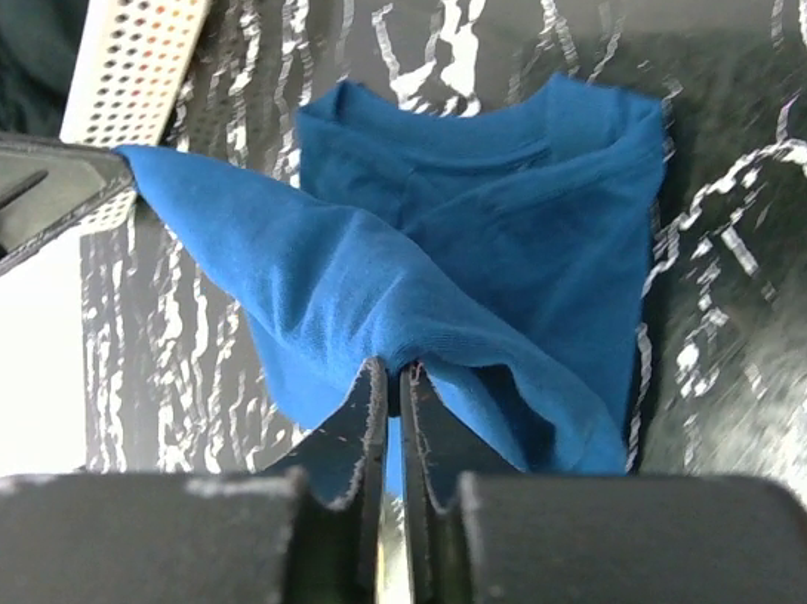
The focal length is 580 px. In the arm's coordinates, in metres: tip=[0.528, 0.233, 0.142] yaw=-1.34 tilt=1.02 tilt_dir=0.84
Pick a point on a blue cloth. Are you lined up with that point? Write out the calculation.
Blue cloth: at (476, 246)
Spot straight below the gripper: (594, 317)
Gap right in the image ≈ -0.054 m
Gap up in the image ≈ 0.029 m
Image right, in the arm's axes = (cos(yaw), sin(yaw)) = (cos(-1.34), sin(-1.34)) = (0.229, -0.973)
Image up, in the arm's axes = (-sin(yaw), cos(yaw)) = (0.973, 0.229)
Move = gap right · image right + gap up · image up = -0.054 · (0.229, -0.973) + 0.029 · (0.973, 0.229) = (0.016, 0.059) m
New position = tip + move = (0.528, 0.233) + (0.016, 0.059) = (0.544, 0.292) m
Distance to move = √(0.016² + 0.059²) = 0.061 m
Lined up (within 0.02 m)? 0.061 ≥ 0.02, so no
